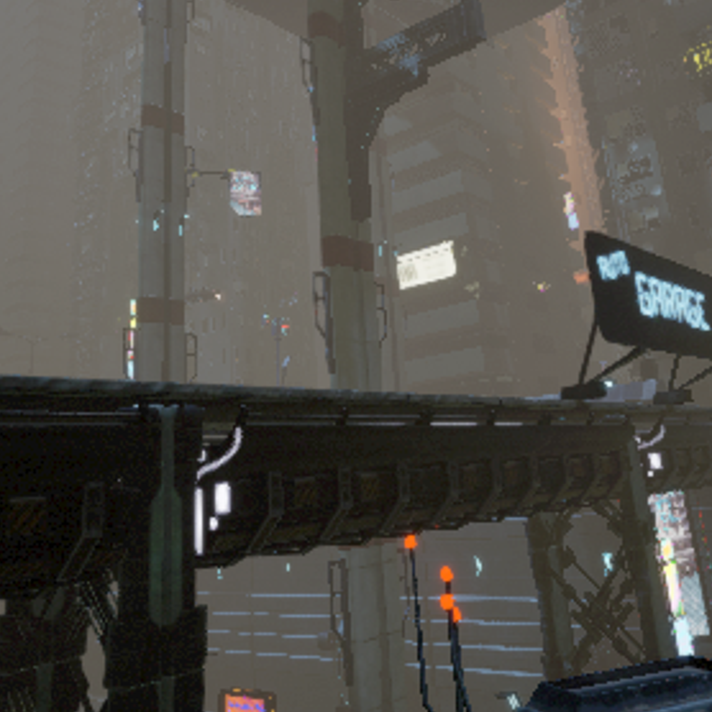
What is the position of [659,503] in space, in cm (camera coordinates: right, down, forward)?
(1185, 539, 3321)

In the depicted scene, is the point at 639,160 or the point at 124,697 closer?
the point at 124,697

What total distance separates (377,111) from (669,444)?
14913mm

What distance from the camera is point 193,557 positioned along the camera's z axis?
10.7 m

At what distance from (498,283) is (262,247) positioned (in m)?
31.1

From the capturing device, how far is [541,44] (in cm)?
6847

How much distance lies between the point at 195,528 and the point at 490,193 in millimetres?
49107

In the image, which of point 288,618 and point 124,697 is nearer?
point 124,697

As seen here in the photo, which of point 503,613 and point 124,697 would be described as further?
point 503,613

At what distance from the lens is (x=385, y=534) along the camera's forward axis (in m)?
14.0

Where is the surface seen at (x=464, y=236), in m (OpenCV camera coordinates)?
(7.39, -8.30, 54.50)

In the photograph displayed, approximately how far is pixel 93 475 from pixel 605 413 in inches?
562

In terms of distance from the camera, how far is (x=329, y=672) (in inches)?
1735

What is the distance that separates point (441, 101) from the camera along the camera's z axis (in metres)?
55.6

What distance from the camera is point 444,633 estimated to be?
1560 inches

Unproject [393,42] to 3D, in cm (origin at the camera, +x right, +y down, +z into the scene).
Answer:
(137, -1156, 2841)

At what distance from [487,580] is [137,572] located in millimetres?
30387

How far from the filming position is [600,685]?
579 cm

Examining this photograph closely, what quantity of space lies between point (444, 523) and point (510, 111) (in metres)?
53.6

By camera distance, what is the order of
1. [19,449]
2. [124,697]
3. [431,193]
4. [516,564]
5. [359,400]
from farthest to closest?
[431,193] > [516,564] > [359,400] > [124,697] > [19,449]

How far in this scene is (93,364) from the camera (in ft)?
269

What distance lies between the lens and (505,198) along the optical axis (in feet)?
191

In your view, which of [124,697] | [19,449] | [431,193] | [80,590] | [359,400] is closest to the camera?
[19,449]
